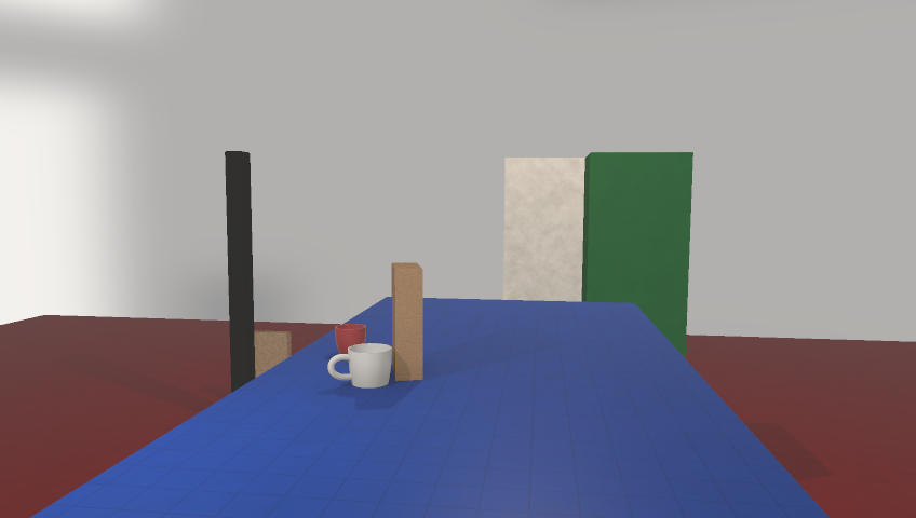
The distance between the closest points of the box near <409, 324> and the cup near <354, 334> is 95 mm.
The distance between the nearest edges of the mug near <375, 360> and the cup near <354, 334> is 147 mm.
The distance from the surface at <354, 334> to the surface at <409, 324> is 205 mm.
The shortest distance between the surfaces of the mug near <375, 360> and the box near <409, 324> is 6 mm.
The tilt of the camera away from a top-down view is 85 deg.
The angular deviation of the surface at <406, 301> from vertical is 0 deg.
